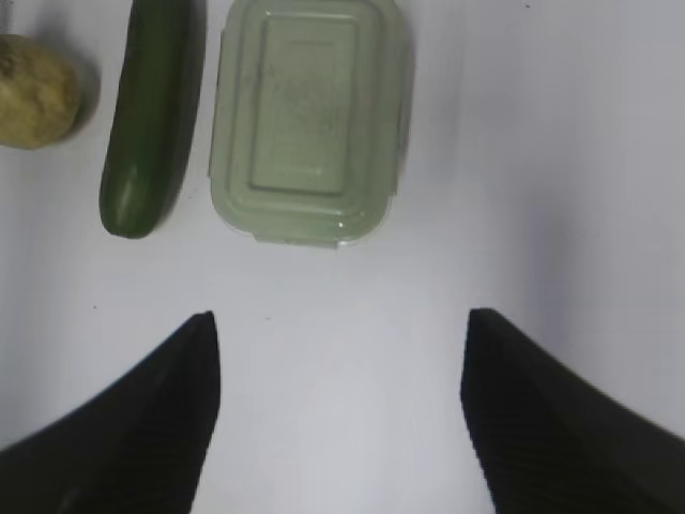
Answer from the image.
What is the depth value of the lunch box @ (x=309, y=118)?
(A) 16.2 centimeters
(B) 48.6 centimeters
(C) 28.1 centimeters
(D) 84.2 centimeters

(C)

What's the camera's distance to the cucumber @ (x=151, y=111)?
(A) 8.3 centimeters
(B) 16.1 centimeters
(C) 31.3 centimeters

(C)

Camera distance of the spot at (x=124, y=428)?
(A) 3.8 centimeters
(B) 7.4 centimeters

(B)

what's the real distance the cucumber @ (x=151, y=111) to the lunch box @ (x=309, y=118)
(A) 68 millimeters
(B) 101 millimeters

(B)

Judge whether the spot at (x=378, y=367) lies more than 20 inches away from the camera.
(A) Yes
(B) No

(B)

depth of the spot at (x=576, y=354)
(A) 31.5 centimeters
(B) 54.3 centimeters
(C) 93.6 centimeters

(A)

